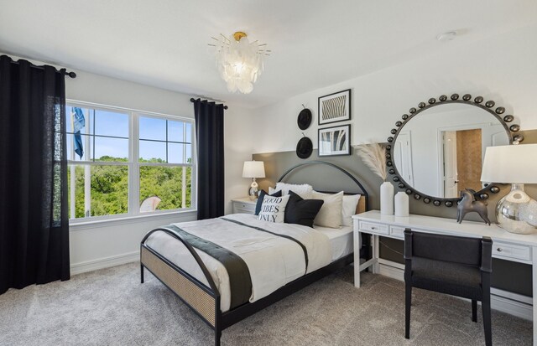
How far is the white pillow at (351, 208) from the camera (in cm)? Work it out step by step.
Endpoints: (352, 194), (350, 226)
Actual span ≈ 39.2 cm
Apparent span = √((352 - 350)² + (226 - 194)²) = 32 px
Focal length ≈ 250 px
Distance from the camera = focal length · actual span / apparent span = 250 · 39.2 / 32 = 306.2 cm
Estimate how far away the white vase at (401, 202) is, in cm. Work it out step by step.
Endpoints: (401, 191), (401, 216)
Actual span ≈ 26.6 cm
Apparent span = 216 - 191 = 25 px
Distance from the camera = focal length · actual span / apparent span = 250 · 26.6 / 25 = 266.0 cm
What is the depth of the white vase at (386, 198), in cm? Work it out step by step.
Endpoints: (387, 181), (386, 215)
Actual span ≈ 37.1 cm
Apparent span = √((387 - 386)² + (215 - 181)²) = 34 px
Distance from the camera = focal length · actual span / apparent span = 250 · 37.1 / 34 = 272.8 cm
